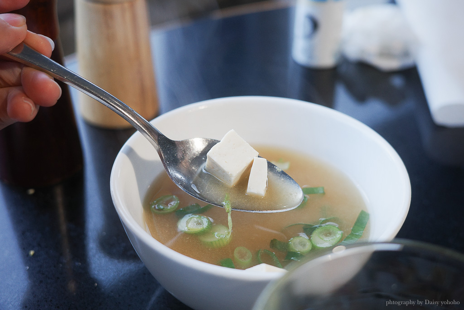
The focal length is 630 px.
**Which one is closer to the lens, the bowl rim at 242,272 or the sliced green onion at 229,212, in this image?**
The bowl rim.

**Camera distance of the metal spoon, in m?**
0.286 m.

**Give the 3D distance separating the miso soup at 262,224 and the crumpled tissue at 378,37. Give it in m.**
0.191 m.

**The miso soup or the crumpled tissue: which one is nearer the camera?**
The miso soup.

